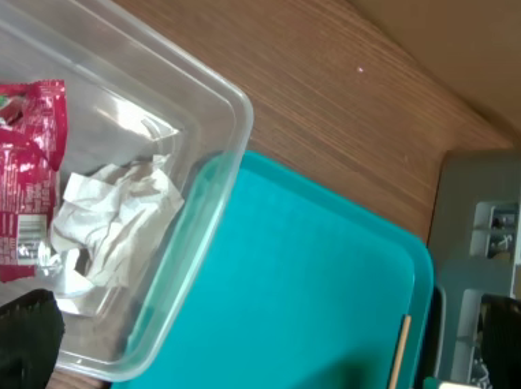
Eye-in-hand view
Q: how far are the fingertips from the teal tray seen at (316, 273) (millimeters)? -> approx 346 mm
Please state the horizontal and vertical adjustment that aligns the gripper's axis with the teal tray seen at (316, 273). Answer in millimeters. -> right: 42 mm, then down: 218 mm
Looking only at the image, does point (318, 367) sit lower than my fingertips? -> yes
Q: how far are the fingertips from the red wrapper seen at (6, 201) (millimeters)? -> approx 257 mm
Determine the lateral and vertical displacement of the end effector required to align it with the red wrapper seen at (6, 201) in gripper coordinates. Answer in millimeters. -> left: 173 mm, then down: 79 mm
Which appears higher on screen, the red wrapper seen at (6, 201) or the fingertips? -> the red wrapper seen at (6, 201)
